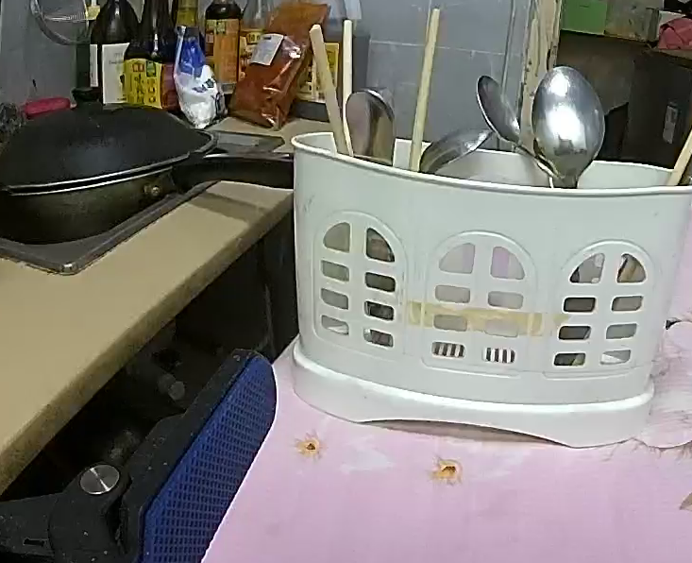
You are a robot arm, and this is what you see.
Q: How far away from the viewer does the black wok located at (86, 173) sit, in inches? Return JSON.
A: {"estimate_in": 20.5}
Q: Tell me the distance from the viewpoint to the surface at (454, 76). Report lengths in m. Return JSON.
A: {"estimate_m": 0.876}
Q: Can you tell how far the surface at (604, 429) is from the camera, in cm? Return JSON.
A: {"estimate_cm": 25.3}
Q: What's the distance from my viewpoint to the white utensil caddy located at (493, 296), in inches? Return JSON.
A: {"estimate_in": 9.3}
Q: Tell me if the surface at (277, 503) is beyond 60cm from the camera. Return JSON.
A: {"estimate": false}
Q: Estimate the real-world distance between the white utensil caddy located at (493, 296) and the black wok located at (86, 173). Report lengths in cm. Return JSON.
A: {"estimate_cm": 44.0}
